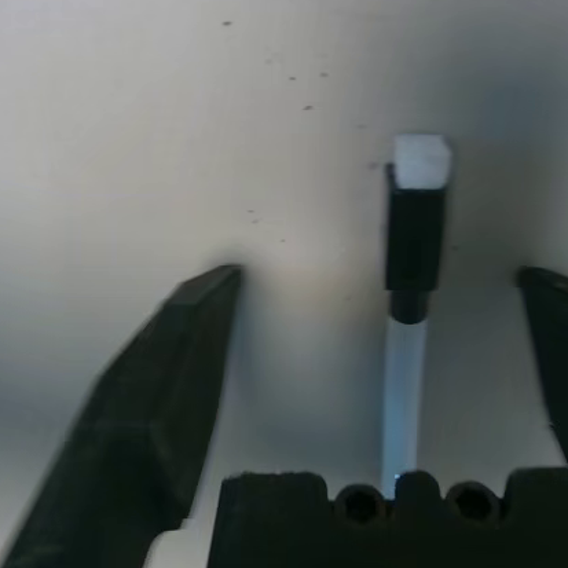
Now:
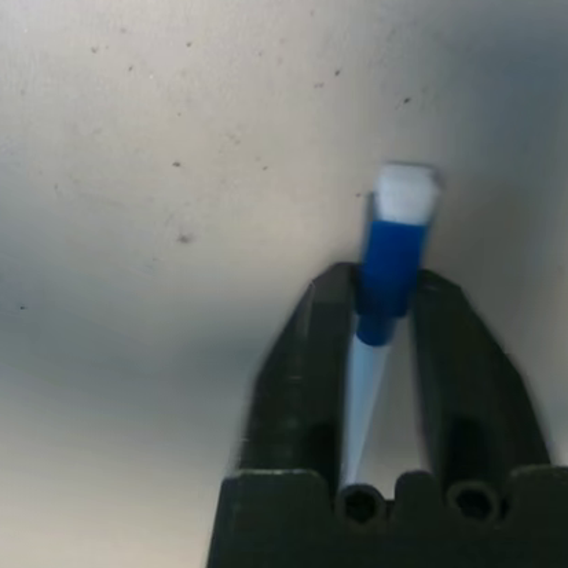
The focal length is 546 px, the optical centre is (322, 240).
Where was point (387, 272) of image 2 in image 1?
moved
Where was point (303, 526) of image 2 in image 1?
on the gripper
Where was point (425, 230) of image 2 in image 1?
moved
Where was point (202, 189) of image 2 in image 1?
out of view
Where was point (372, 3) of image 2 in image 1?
out of view
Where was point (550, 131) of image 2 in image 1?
out of view
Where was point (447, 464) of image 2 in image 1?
on the gripper
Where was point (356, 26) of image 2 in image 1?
out of view
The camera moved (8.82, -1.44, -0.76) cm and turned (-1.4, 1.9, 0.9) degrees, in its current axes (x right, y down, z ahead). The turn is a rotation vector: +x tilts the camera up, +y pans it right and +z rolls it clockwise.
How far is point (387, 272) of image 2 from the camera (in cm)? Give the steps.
Same point in image 1: it moved, so can't triangulate
Depth by eye ~ 11.4 cm
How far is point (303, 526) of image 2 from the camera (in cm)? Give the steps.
Same point in image 1: it moves with the camera, so can't triangulate
Depth by eye ~ 5.8 cm
